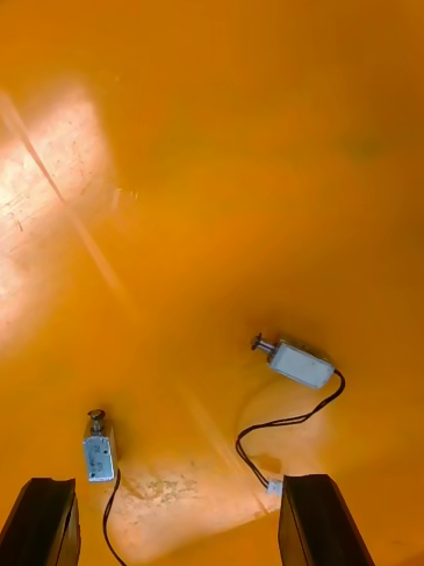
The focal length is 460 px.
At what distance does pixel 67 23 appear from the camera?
0.459ft

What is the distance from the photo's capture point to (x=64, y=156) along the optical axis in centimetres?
15.1

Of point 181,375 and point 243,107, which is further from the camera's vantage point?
point 181,375

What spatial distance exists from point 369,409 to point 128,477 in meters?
0.10

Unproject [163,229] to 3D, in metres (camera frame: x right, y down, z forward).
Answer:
(-0.017, -0.019, 0.159)

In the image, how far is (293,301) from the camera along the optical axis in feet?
0.55

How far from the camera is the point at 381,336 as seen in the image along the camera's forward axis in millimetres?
173

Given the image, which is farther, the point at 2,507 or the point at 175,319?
the point at 2,507

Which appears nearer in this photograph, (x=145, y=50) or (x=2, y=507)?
(x=145, y=50)

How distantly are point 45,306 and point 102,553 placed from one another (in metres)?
0.12

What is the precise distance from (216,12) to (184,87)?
24 millimetres

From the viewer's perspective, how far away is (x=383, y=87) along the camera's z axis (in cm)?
14.8

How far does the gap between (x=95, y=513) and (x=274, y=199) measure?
0.493 ft

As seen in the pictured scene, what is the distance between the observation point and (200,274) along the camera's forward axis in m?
0.16

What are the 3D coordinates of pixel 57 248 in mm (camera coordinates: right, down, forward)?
(-55, -12, 160)

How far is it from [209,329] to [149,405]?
0.04 metres

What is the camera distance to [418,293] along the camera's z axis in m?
0.17

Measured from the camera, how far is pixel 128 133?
5.91 inches

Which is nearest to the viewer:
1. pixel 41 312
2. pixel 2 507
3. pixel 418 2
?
pixel 418 2

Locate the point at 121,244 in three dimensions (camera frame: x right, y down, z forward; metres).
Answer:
(-0.032, -0.014, 0.161)

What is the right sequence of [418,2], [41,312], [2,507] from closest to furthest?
[418,2] → [41,312] → [2,507]

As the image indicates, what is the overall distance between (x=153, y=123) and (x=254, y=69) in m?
0.04

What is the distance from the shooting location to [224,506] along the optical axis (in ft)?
0.64
